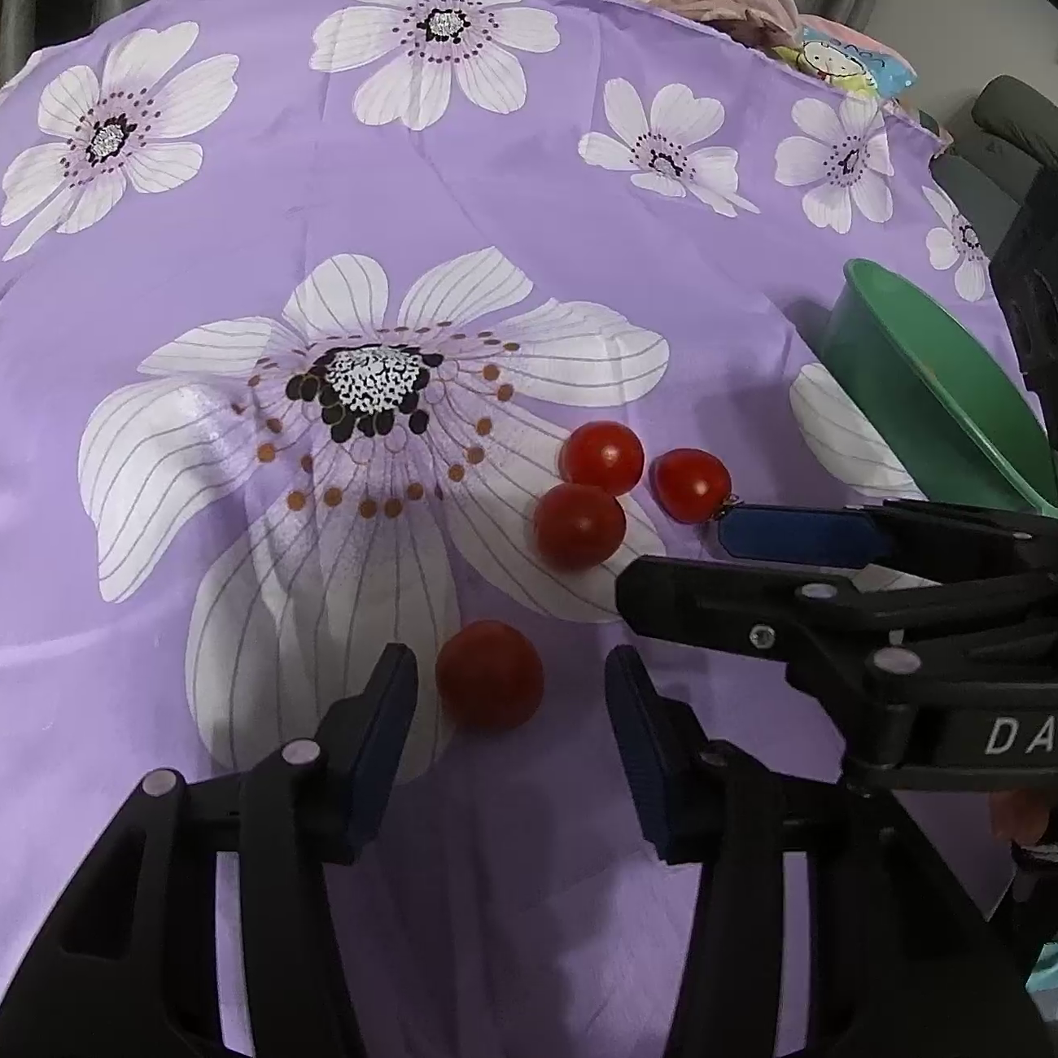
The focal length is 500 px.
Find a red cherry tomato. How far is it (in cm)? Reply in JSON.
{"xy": [487, 670], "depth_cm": 11.6}
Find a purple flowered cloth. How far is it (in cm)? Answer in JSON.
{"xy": [275, 299], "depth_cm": 20.5}
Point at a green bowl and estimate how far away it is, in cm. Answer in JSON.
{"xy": [899, 380], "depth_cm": 17.7}
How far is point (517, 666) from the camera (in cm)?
11.6
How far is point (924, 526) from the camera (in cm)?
11.1
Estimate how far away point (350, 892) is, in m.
0.098
